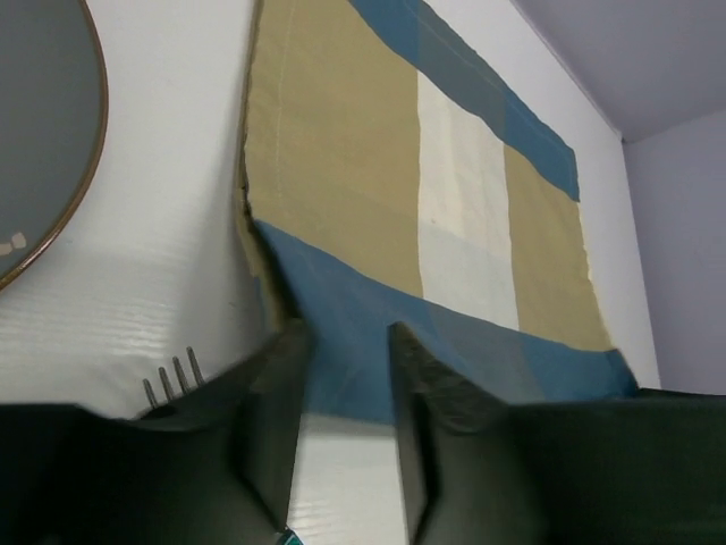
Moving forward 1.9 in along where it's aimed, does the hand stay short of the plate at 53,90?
Yep
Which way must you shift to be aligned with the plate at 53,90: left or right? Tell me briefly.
With respect to the fingers, the plate at 53,90 is located on the left.
